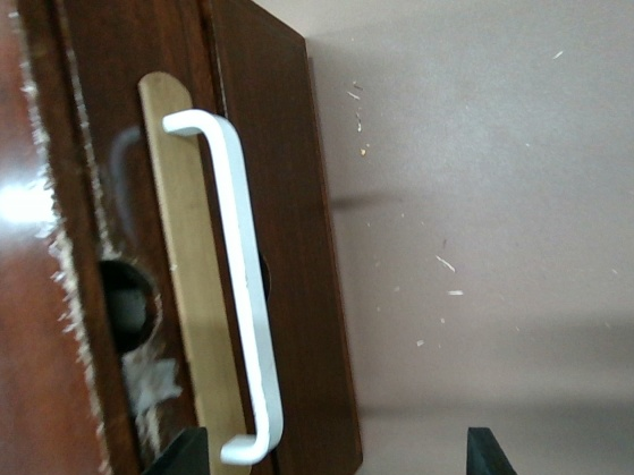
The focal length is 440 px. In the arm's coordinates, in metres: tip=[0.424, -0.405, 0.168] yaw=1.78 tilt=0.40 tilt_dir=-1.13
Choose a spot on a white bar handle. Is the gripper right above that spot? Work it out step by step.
White bar handle: at (245, 448)
Spot straight below the gripper: (443, 320)
Error right in the picture ≈ -0.054 m
Error up in the picture ≈ -0.021 m
Picture right, in the arm's axes = (cos(yaw), sin(yaw)) = (cos(1.78), sin(1.78)) = (-0.208, 0.978)
Picture up, in the arm's axes = (-sin(yaw), cos(yaw)) = (-0.978, -0.208)
Move = error right · picture right + error up · picture up = -0.054 · (-0.208, 0.978) + (-0.021) · (-0.978, -0.208) = (0.032, -0.048) m
Target = tip + move = (0.424, -0.405) + (0.032, -0.048) = (0.456, -0.453) m
Length of the move = √(0.032² + (-0.048)²) = 0.058 m
Lined up (within 0.02 m)? 0.058 ≥ 0.02, so no
